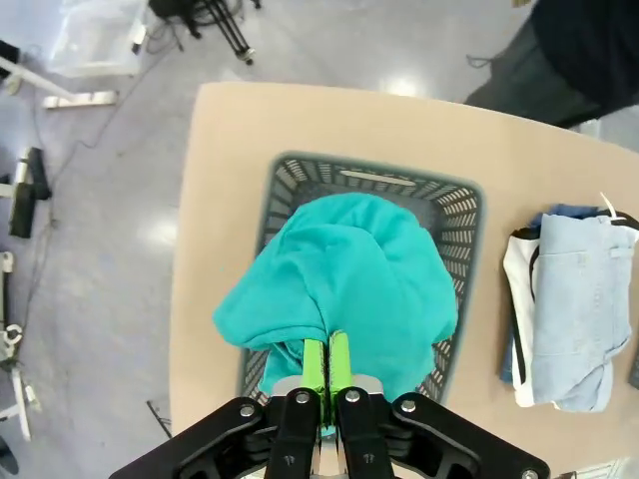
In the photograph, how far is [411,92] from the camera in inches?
51.53

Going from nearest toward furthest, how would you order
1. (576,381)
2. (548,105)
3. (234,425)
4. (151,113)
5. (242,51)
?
(234,425) → (576,381) → (548,105) → (242,51) → (151,113)

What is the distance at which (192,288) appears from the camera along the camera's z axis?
0.483 meters

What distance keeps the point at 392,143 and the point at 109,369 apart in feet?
5.286

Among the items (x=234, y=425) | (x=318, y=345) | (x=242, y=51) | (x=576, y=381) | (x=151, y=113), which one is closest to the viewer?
(x=234, y=425)

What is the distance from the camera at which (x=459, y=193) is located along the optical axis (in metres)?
0.374

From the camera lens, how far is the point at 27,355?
4.749 ft

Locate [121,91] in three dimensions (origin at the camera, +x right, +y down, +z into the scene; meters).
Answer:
(-0.903, -0.683, 1.382)

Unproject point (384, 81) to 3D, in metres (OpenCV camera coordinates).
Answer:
(0.260, -0.628, 1.315)

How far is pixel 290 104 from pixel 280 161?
163 mm

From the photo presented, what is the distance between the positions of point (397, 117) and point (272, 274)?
14.71 inches

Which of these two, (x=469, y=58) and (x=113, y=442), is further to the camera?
(x=113, y=442)

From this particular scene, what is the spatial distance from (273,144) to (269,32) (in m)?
1.149

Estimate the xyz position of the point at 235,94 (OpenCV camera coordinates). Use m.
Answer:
(-0.119, -0.208, 0.477)

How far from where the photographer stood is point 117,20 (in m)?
1.363

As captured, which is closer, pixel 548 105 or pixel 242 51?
pixel 548 105

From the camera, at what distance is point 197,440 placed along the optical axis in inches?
3.18

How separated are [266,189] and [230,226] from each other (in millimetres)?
147

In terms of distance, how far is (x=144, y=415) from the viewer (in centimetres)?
140.7

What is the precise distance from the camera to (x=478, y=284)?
46.2 cm

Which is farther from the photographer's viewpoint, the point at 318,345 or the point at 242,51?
the point at 242,51

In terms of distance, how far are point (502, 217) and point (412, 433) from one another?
443 mm

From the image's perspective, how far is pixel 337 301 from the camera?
0.504 ft
